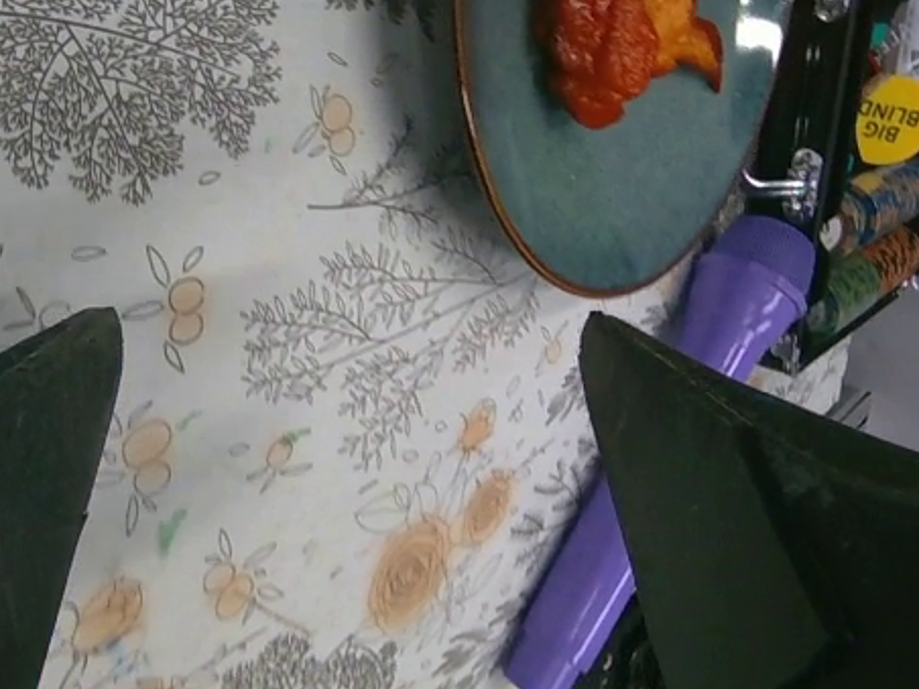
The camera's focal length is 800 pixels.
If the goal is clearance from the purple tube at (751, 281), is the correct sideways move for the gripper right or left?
left
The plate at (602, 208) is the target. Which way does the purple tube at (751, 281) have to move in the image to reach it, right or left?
left
